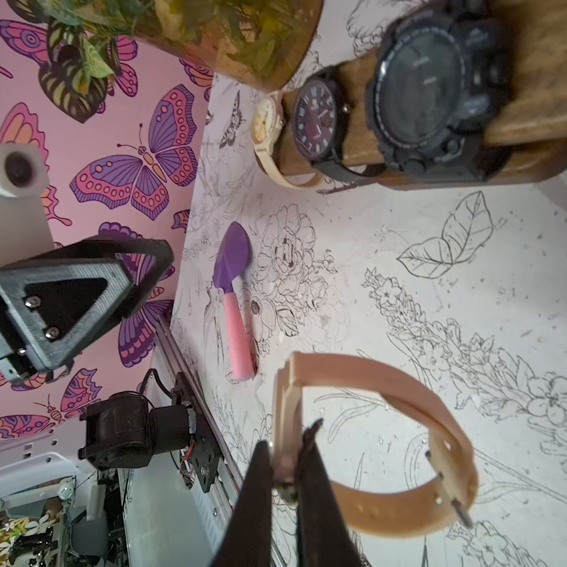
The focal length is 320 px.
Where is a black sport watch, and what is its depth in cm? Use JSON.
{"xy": [438, 87], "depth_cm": 11.5}
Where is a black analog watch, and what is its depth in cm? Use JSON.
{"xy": [322, 111], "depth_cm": 17.6}
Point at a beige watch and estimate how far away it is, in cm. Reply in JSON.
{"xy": [268, 123], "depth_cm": 22.0}
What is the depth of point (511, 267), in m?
0.176
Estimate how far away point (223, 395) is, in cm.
45.7
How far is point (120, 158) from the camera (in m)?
0.635
